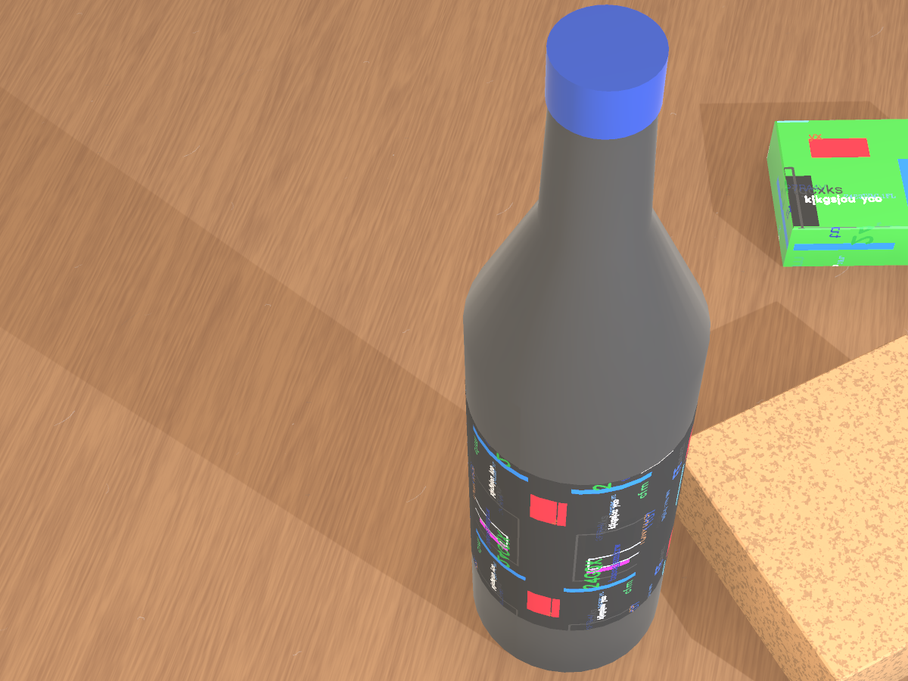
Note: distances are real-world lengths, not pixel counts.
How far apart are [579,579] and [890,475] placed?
0.147 meters

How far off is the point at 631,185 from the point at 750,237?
1.109 feet

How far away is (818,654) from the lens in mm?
555

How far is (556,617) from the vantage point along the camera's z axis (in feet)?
1.827

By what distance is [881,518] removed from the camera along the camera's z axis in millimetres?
586

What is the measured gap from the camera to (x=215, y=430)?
0.666 metres

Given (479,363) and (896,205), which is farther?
(896,205)

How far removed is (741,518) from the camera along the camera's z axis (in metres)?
0.587

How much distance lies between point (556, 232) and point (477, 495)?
5.55 inches

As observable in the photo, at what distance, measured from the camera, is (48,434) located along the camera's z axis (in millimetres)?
667

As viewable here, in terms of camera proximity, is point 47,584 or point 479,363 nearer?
point 479,363

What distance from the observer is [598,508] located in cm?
48.7

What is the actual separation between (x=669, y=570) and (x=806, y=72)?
29.6 cm

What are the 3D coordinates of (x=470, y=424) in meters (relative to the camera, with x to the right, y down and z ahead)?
(0.005, 0.027, 0.496)

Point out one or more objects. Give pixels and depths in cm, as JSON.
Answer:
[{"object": "bottle", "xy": [583, 366], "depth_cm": 43.4}]

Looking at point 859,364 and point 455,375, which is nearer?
point 859,364

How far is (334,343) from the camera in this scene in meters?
0.691

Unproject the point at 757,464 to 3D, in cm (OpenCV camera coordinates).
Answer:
(12.0, 4.9, 60.1)
